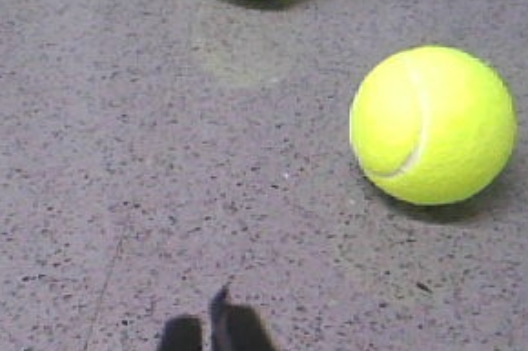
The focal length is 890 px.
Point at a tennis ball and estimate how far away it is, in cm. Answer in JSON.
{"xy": [430, 126], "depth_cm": 35.3}
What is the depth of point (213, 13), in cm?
51.0
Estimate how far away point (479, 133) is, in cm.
35.5
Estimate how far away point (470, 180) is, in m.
0.363
